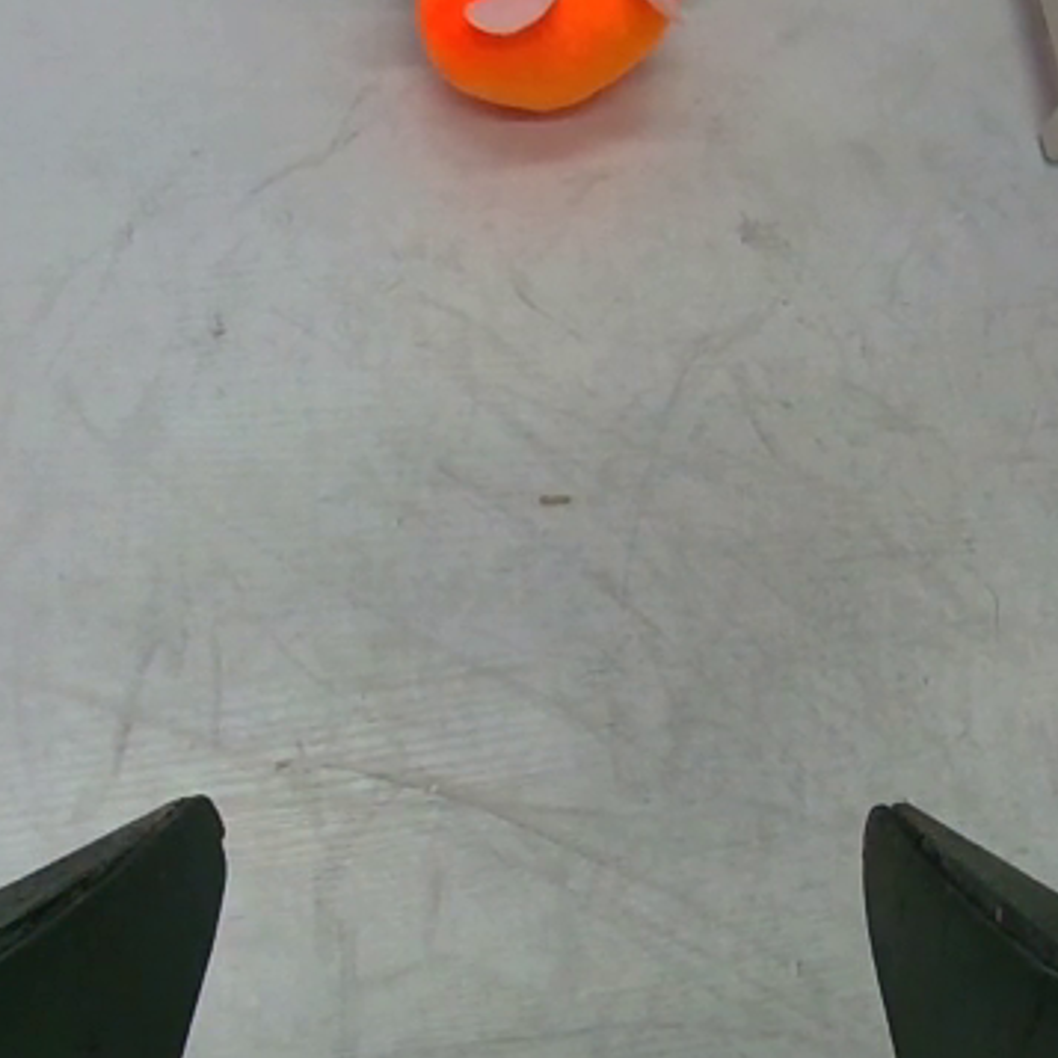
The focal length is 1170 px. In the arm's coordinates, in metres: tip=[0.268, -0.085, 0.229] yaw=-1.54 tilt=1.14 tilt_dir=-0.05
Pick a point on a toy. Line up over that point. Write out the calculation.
Toy: at (529, 40)
Going straight down, the gripper lands at: (455, 914)
Gap right in the picture ~ 0.009 m
Gap up in the picture ~ 0.264 m
Picture right, in the arm's axes = (cos(yaw), sin(yaw)) = (cos(-1.54), sin(-1.54)) = (0.031, -1.000)
Picture up, in the arm's axes = (-sin(yaw), cos(yaw)) = (1.000, 0.031)
Move = gap right * picture right + gap up * picture up = 0.009 * (0.031, -1.000) + 0.264 * (1.000, 0.031) = (0.264, -0.001) m
Goal = tip + move = (0.268, -0.085) + (0.264, -0.001) = (0.532, -0.086) m
Distance to move = sqrt(0.264**2 + (-0.001)**2) = 0.264 m
Lined up before moving (within 0.02 m)? 0.264 >= 0.02, so no
